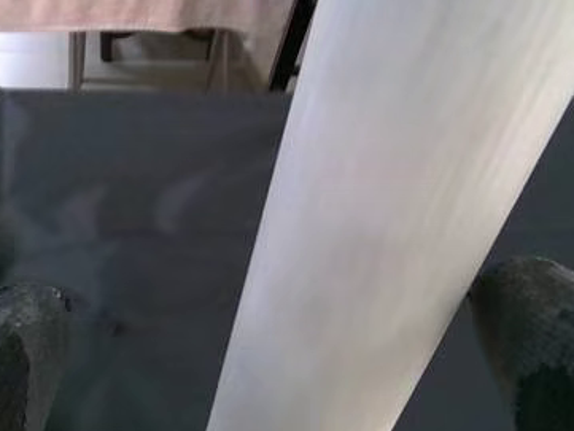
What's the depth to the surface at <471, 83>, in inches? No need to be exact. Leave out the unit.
3
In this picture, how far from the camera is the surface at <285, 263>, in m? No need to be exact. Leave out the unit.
0.09
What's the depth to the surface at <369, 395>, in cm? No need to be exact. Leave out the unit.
10
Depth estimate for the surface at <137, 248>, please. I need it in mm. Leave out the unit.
346
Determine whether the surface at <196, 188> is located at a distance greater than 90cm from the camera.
no
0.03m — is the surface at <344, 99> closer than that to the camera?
no
